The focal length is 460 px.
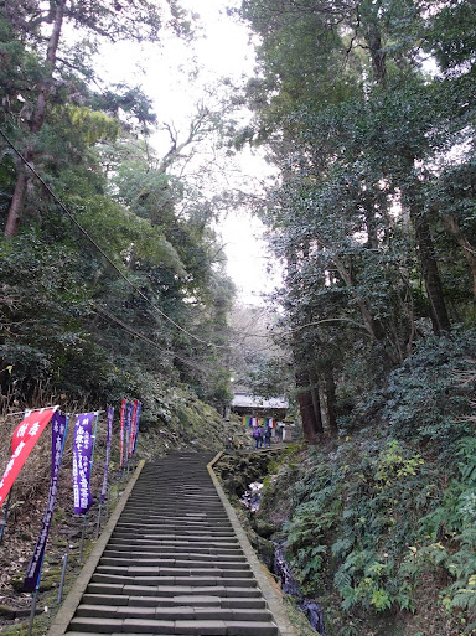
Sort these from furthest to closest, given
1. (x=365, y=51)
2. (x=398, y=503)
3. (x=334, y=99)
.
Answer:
(x=365, y=51) > (x=334, y=99) > (x=398, y=503)

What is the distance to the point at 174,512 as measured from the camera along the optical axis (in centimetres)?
1032

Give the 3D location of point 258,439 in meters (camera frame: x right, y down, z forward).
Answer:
(1.12, 6.43, 24.72)

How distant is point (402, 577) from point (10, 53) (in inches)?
511

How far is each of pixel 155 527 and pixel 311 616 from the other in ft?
10.6

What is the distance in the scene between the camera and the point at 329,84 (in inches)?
494

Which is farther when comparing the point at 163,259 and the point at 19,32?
the point at 163,259

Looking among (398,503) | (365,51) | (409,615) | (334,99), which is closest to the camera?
(409,615)

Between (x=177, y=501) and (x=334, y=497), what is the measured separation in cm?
377

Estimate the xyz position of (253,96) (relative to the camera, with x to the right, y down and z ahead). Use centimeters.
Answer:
(55, -775, 1574)

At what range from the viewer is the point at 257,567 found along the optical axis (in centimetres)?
709

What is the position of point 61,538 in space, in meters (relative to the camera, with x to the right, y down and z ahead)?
(-2.83, 3.53, 7.67)

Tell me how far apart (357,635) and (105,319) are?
1349 centimetres

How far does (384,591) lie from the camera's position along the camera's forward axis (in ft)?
22.5

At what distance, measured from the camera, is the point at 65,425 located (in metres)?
5.08

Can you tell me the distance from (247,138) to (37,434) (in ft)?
45.2

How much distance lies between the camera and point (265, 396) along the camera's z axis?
1402 centimetres

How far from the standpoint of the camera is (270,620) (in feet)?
18.2

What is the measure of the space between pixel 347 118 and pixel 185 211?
43.2 ft

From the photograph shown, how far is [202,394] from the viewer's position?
1069 inches

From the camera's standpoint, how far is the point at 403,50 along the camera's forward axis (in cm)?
1030

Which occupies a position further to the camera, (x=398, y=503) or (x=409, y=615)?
(x=398, y=503)
